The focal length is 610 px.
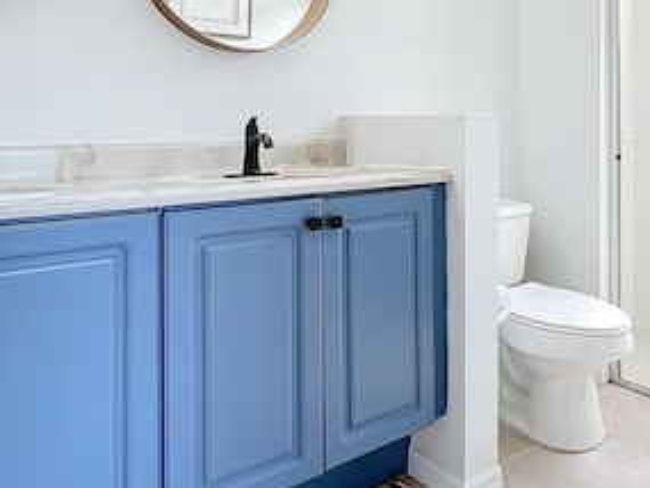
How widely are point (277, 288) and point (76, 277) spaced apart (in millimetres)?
410

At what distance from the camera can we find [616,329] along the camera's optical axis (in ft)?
5.95

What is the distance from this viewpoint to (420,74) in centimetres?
218

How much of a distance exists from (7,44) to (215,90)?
1.66ft

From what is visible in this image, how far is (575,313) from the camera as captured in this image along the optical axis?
1.93m

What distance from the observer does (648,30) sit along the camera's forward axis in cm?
225

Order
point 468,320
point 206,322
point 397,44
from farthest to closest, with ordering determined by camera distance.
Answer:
point 397,44 → point 468,320 → point 206,322

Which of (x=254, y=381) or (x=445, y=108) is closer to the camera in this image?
(x=254, y=381)

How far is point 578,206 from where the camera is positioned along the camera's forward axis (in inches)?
90.6

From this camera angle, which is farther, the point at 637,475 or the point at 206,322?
the point at 637,475

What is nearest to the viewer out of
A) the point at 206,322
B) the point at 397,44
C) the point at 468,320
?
the point at 206,322

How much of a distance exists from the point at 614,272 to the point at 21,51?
2111mm

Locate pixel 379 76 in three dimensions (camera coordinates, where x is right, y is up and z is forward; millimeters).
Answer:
(198, 594, 2094)

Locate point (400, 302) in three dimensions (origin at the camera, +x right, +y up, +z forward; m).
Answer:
(0.21, -0.14, 1.66)

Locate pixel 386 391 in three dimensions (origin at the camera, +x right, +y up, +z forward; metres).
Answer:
(0.18, -0.36, 1.69)

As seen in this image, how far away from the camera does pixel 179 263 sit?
136 centimetres

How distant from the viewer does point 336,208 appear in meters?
1.52

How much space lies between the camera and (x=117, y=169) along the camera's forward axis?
1.70m

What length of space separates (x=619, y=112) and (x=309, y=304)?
1.50 m

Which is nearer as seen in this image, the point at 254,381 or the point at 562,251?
the point at 254,381

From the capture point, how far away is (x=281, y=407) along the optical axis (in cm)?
154

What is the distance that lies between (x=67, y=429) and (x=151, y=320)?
22 centimetres

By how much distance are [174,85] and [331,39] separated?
1.76 ft
